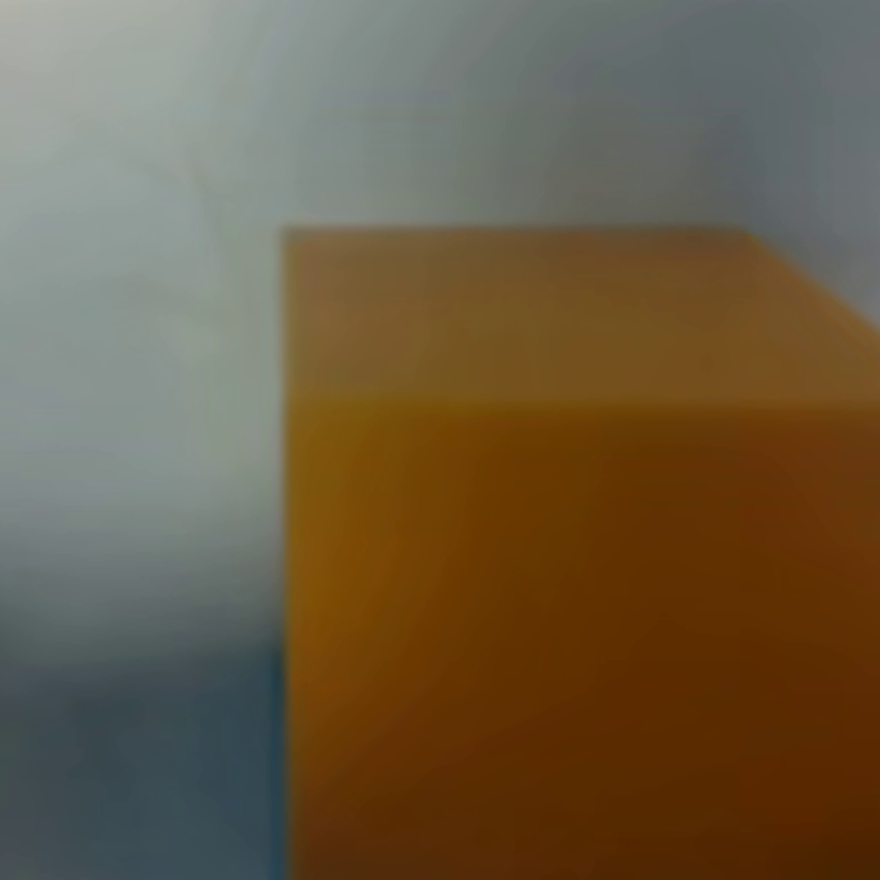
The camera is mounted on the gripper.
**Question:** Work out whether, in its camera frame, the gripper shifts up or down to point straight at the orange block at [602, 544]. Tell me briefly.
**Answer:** Should be up.

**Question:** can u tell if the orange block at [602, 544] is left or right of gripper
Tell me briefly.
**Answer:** Looks like right.

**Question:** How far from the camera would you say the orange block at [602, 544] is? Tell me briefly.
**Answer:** Maybe 8.6 centimeters.

